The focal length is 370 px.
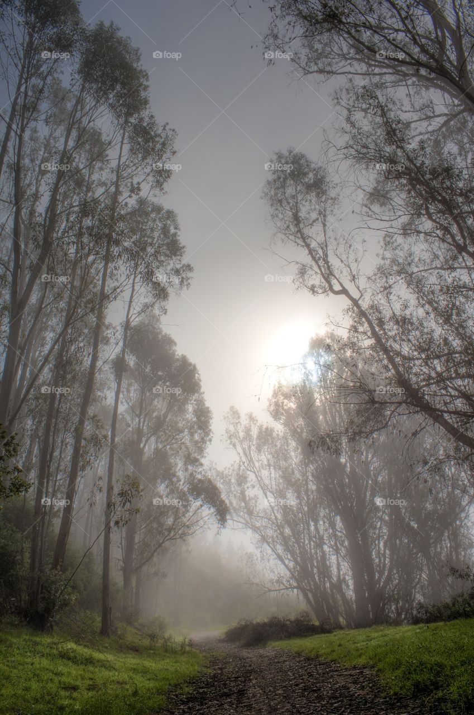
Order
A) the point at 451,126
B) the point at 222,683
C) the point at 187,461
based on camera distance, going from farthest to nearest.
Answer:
the point at 187,461 > the point at 451,126 > the point at 222,683

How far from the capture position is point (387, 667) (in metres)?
6.07

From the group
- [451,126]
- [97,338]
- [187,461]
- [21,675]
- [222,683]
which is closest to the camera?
[21,675]

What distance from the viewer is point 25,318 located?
19.0 metres

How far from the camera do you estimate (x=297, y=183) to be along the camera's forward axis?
1202cm

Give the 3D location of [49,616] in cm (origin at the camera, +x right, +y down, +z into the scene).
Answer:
(-459, 636, 920)

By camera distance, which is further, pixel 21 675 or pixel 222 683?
pixel 222 683

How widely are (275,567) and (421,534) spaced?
31.3ft

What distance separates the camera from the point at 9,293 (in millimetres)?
16703

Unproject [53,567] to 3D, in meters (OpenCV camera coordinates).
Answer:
(-4.96, 5.67, 10.12)

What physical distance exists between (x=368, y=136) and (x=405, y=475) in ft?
51.8

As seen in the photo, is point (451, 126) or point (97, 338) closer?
point (451, 126)

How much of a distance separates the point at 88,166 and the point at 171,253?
406cm

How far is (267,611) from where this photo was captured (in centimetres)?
3356

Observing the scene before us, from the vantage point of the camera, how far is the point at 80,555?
1669 centimetres

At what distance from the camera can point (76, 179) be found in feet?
44.0

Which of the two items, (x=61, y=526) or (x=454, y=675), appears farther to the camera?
(x=61, y=526)

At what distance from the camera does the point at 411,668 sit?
213 inches

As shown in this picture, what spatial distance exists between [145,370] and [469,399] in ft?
55.2

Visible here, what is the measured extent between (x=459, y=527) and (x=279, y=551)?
440 inches

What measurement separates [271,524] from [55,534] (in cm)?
1207

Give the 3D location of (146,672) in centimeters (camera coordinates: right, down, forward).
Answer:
(-193, 670, 798)

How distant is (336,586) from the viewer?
19.4 m
